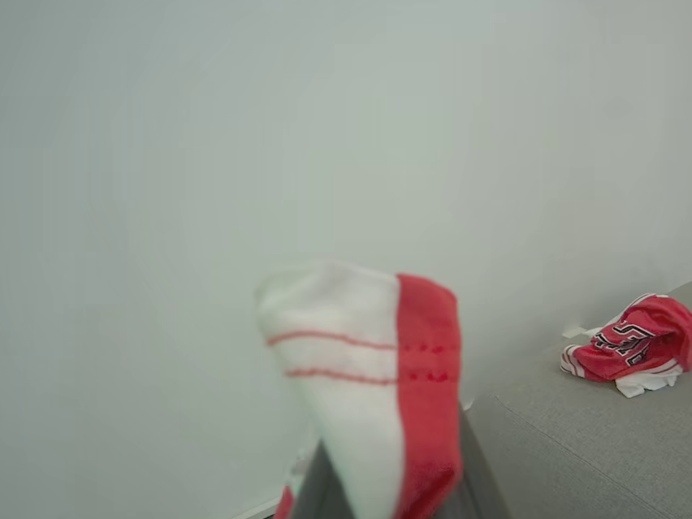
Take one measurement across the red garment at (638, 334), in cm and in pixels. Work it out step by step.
Physical span ≈ 10.0 cm
Edge pixels: (634, 302), (643, 370)
Apparent span = √((643 − 634)² + (370 − 302)²) = 69 px
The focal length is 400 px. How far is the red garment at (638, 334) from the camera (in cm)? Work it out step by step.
Distance = focal length × physical span / apparent span = 400 × 10.0 / 69 = 58.0 cm
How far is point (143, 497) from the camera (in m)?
0.63
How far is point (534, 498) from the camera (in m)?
0.55
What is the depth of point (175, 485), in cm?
65.7
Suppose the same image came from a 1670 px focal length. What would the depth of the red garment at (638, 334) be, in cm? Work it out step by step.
Distance = focal length × physical span / apparent span = 1670 × 10.0 / 69 = 242.0 cm
